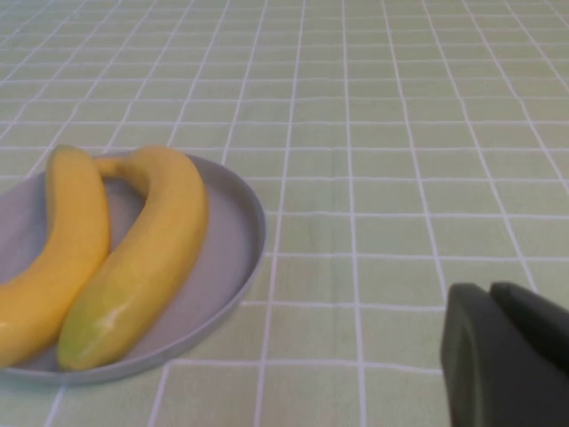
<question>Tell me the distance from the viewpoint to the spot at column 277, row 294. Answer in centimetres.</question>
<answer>31.6 cm.</answer>
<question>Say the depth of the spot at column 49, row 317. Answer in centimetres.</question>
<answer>26.6 cm.</answer>
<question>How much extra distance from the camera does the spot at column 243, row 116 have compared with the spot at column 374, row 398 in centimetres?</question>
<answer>22.2 cm.</answer>
